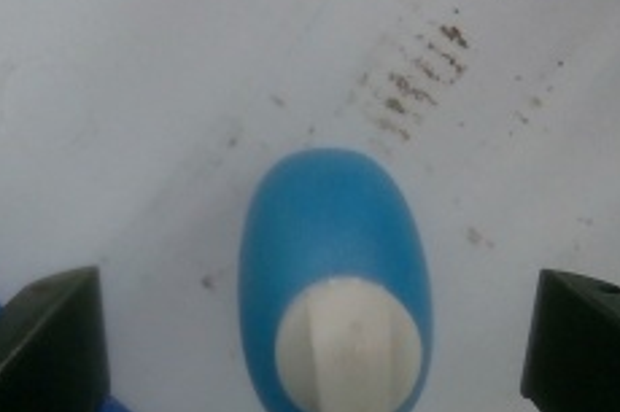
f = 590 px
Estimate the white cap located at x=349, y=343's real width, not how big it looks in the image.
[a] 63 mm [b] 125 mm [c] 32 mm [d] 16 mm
c
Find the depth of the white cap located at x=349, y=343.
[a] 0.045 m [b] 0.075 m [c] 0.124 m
c
